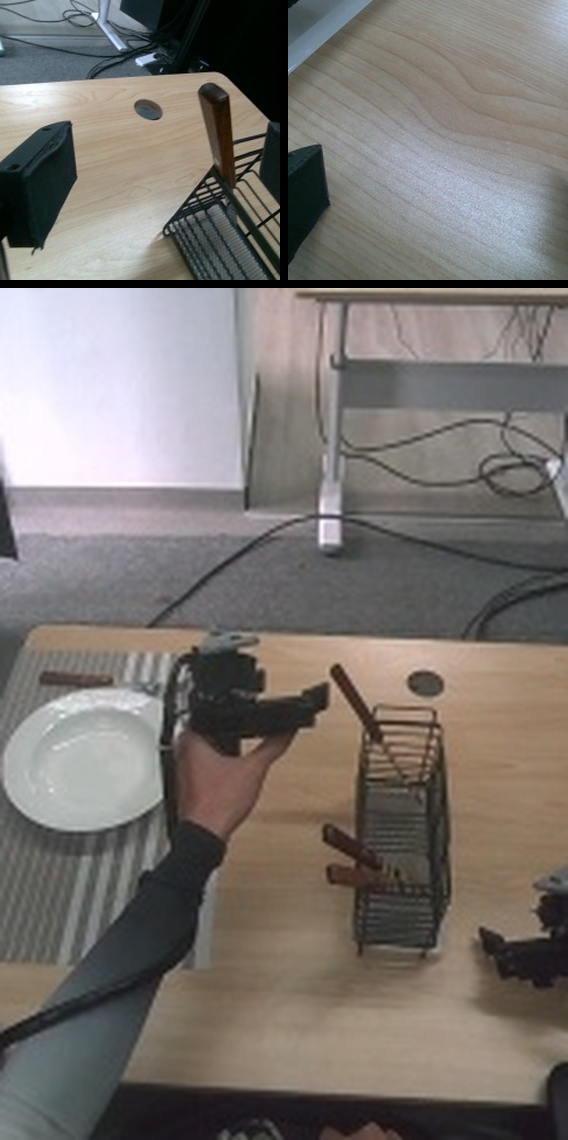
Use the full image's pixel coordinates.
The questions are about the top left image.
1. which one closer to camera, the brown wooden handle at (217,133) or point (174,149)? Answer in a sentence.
The brown wooden handle at (217,133) is closest.
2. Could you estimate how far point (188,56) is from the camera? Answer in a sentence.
The camera is 165.3 cm from point (188,56).
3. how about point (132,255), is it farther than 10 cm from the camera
yes
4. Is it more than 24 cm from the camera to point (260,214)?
yes
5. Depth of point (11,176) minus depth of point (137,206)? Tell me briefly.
Just about -22.5 cm.
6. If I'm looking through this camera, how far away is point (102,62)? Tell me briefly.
165.6 cm or so.
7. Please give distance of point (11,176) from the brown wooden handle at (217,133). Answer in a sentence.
They're about 10.5 cm apart.
